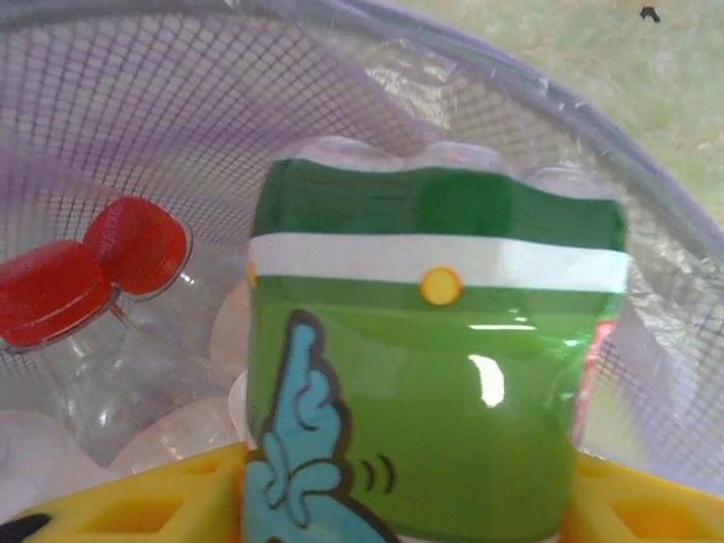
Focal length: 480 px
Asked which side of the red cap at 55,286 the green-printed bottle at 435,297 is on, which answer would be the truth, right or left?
right
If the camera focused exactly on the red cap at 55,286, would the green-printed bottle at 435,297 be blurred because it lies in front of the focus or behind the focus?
in front of the focus
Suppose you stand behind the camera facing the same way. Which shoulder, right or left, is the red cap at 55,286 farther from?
right
